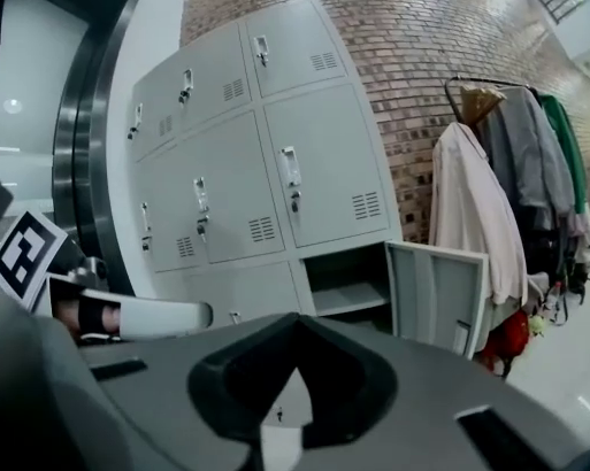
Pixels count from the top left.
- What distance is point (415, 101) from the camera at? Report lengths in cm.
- I'd estimate 64.6 centimetres.
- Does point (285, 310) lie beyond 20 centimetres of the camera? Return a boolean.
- true
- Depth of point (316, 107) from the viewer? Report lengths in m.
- About 0.384 metres.
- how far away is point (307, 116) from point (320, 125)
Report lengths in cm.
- Estimated: 4.3 centimetres.
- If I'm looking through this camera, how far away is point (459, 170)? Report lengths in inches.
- Point (459, 170) sits about 19.0 inches away.
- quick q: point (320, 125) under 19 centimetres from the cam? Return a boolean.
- false
